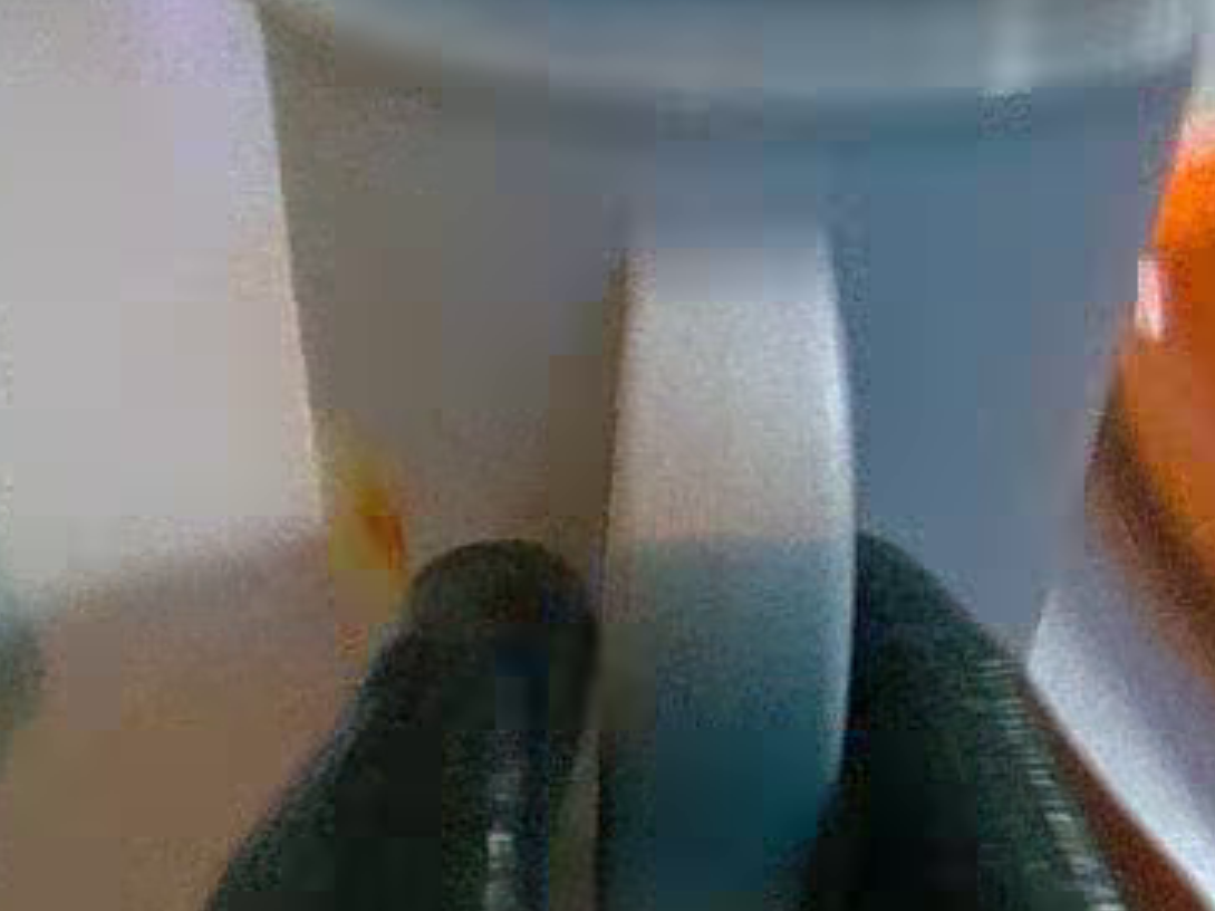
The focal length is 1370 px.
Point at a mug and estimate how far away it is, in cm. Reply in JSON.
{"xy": [724, 169], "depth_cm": 9.1}
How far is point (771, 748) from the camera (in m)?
0.073
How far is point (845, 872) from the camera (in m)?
0.071
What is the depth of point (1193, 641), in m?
0.158
